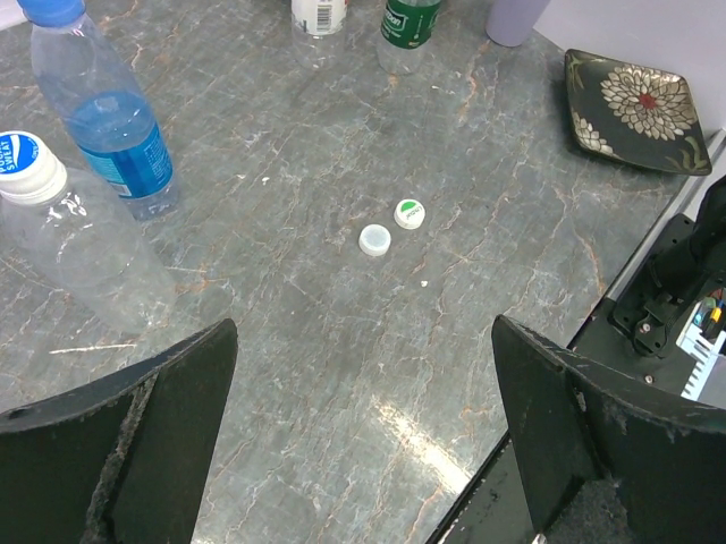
What distance separates the spot at x=258, y=387 from the camera? Reply in plain English.
Answer: The estimated depth of the spot at x=258, y=387 from the camera is 387 millimetres.
What distance separates the spot at x=148, y=91 from the camera? Reply in plain English.
Answer: The estimated depth of the spot at x=148, y=91 from the camera is 505 millimetres.
What distance separates the spot at x=633, y=444 from the camera? Reply in plain English.
Answer: The estimated depth of the spot at x=633, y=444 from the camera is 72 millimetres.
What distance separates the spot at x=275, y=17 from the camera? Reply in plain English.
Answer: The estimated depth of the spot at x=275, y=17 from the camera is 592 millimetres.
What distance separates the spot at x=651, y=40 from the camera? Reply in plain English.
Answer: The estimated depth of the spot at x=651, y=40 from the camera is 632 millimetres.
What distance separates the spot at x=162, y=102 from the camera? Reply in plain English.
Answer: The estimated depth of the spot at x=162, y=102 from the camera is 502 millimetres.
